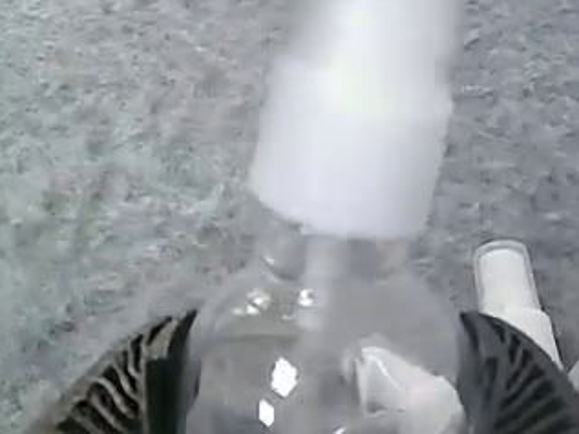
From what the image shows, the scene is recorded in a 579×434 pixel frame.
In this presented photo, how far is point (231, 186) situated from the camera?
26.9cm

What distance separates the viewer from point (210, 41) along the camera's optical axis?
1.001ft

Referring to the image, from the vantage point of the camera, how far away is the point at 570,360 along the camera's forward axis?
231mm

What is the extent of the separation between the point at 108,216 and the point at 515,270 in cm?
12.7

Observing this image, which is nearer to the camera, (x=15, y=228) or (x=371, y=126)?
(x=371, y=126)

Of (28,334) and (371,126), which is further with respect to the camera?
(28,334)

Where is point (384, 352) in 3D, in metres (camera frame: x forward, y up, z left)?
(0.120, -0.020, -0.014)

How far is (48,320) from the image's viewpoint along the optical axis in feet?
0.817

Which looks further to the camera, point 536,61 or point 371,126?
point 536,61

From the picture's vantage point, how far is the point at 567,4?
1.016 feet

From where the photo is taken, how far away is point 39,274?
0.844 feet

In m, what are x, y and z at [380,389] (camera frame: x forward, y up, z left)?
(0.120, -0.025, -0.013)

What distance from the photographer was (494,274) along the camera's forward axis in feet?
0.781

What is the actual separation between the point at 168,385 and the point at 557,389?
0.052m

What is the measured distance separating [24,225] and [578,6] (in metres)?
0.216

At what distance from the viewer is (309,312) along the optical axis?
4.73 inches

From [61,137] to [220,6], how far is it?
7.9cm

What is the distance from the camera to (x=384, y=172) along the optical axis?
111 millimetres

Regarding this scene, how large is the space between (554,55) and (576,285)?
0.315 feet

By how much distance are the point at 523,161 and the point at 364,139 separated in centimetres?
17.2

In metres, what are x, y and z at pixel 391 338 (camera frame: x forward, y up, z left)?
(0.119, -0.018, -0.015)
